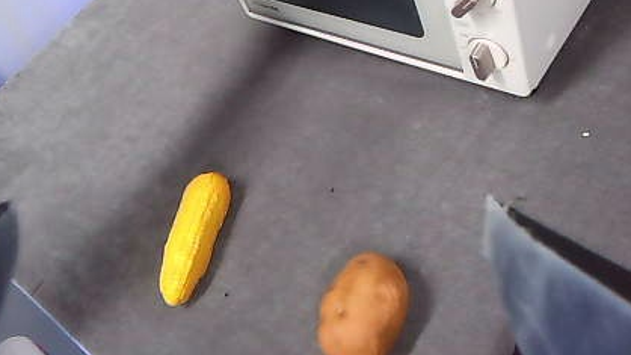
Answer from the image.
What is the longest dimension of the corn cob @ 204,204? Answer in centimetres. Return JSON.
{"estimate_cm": 13.0}
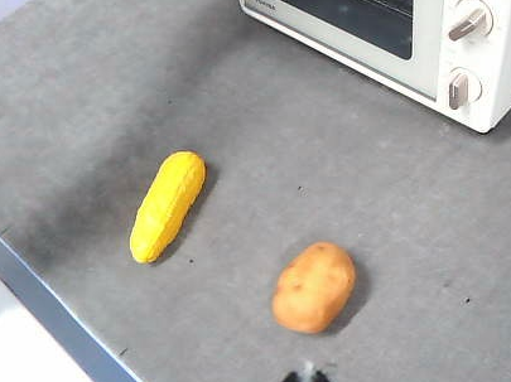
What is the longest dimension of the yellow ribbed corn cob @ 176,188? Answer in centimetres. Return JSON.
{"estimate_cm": 12.8}
